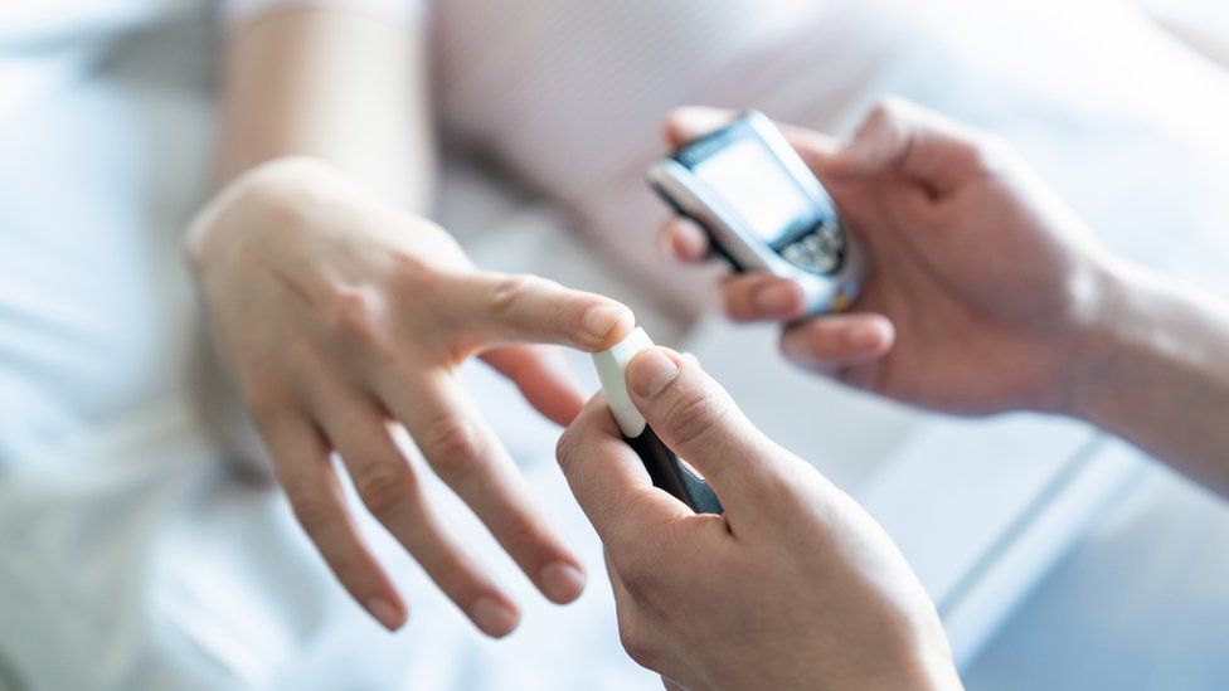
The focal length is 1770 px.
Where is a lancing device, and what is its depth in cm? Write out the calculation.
Position in the image: (645, 433)
Edge pixels: (605, 350), (696, 512)
Span in the image = sqrt((696 - 605)^2 + (512 - 350)^2) = 186 px
Actual span: about 5.5 cm
Depth = focal length * actual span / span in the image = 1770 * 5.5 / 186 = 52.3 cm
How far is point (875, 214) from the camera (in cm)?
71.2
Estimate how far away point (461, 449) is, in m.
0.573
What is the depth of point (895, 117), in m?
0.656
